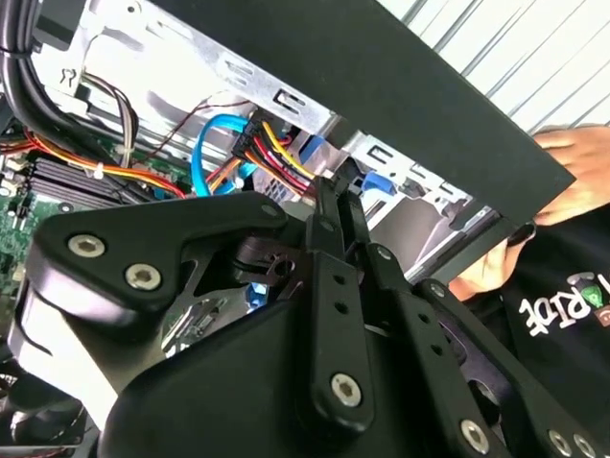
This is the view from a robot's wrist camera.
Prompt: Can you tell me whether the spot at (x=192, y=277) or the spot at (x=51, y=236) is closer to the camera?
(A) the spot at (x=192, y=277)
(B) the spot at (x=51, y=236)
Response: (B) the spot at (x=51, y=236)

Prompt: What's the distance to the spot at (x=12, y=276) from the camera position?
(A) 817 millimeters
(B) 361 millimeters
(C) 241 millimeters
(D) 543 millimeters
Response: (B) 361 millimeters

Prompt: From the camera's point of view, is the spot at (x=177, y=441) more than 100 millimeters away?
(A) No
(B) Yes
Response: (A) No

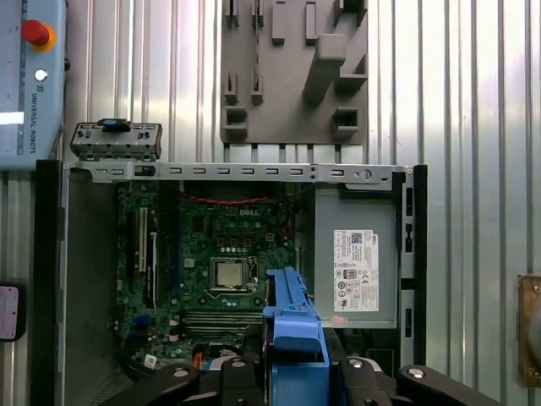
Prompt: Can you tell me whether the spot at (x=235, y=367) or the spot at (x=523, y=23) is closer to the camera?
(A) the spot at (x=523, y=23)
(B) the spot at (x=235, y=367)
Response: (B) the spot at (x=235, y=367)

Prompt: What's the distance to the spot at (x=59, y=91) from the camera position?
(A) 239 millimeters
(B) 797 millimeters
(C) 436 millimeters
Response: (C) 436 millimeters

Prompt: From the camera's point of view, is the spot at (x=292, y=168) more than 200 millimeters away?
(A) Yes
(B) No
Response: (A) Yes

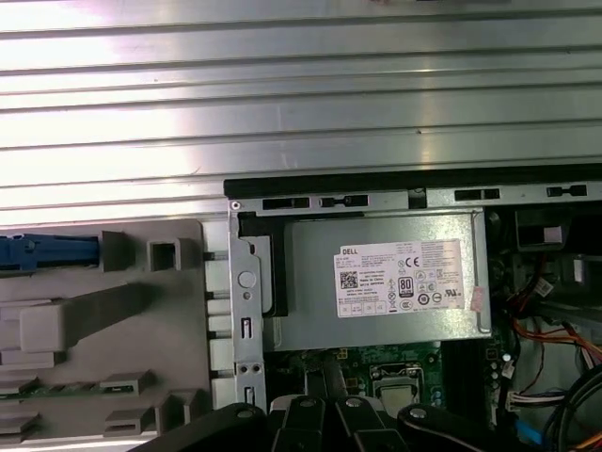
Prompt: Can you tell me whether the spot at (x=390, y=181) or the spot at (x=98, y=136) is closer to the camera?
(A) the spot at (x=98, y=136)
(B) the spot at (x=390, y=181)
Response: (B) the spot at (x=390, y=181)

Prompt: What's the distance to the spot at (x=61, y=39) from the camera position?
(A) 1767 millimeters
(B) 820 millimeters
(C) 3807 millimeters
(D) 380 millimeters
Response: (D) 380 millimeters

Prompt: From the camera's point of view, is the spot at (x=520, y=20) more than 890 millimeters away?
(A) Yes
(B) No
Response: (B) No

